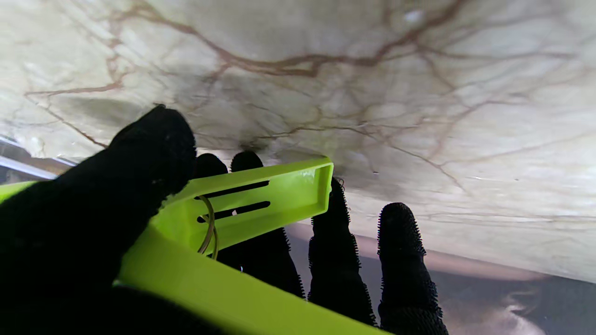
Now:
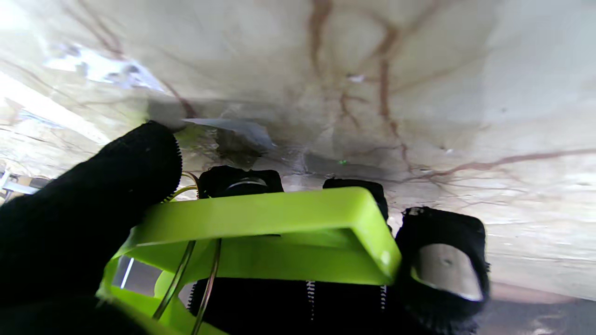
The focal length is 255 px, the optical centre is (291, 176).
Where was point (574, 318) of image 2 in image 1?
[546, 295]
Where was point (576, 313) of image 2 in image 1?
[548, 290]
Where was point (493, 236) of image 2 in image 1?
[485, 183]
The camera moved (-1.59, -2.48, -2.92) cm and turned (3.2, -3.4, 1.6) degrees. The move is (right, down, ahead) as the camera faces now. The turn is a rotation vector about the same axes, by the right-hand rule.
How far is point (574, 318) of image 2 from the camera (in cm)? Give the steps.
Match in image 1: (546, 295)
Lens distortion: too large to triangulate
Estimated depth: about 34.1 cm
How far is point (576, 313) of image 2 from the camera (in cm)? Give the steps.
Match in image 1: (548, 290)
Lens distortion: too large to triangulate
Estimated depth: about 34.3 cm
